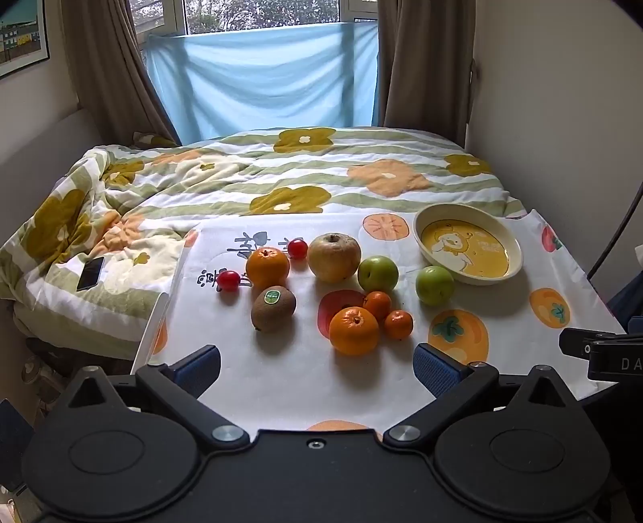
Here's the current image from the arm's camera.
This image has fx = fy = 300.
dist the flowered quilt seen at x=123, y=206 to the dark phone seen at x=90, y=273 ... 0.354 m
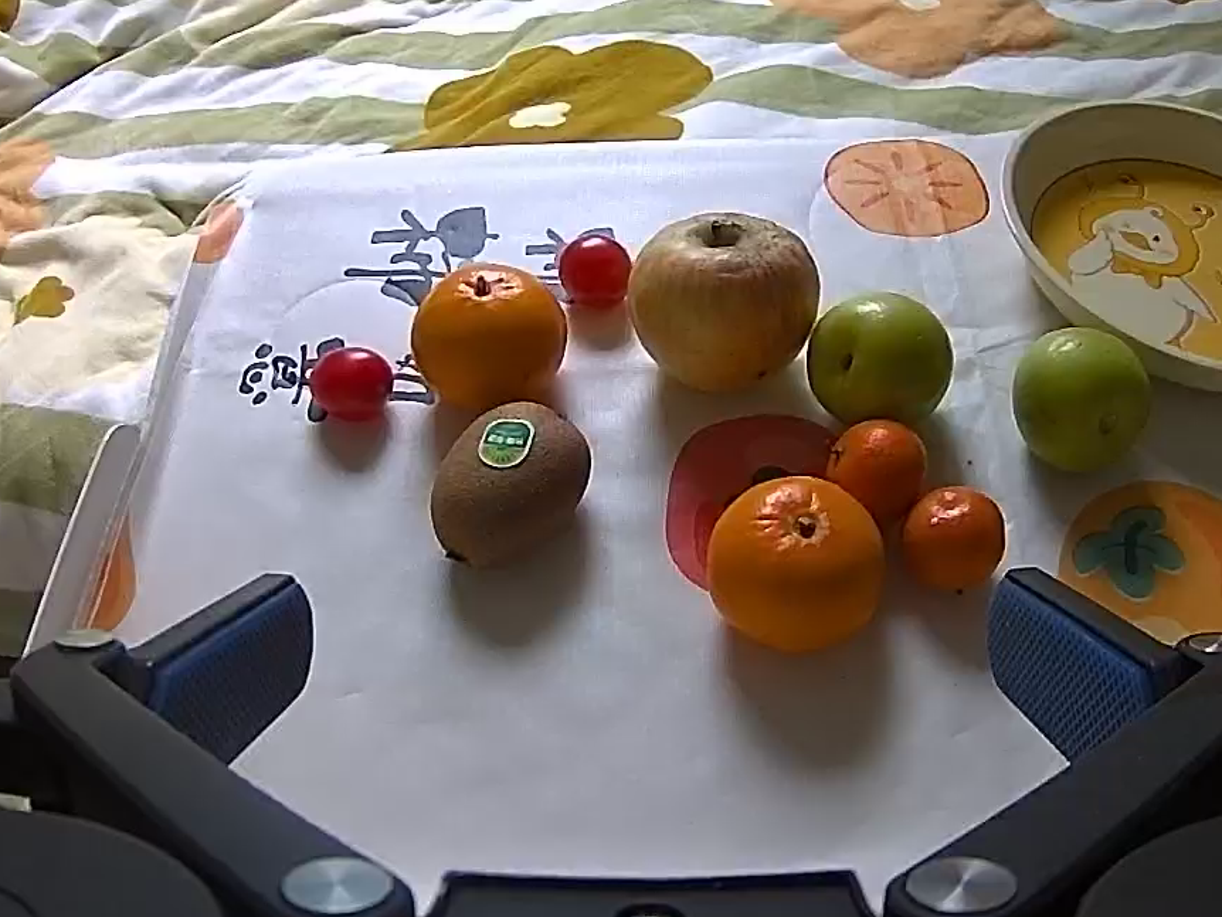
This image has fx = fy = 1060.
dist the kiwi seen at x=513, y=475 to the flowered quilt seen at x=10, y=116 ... 0.939 m
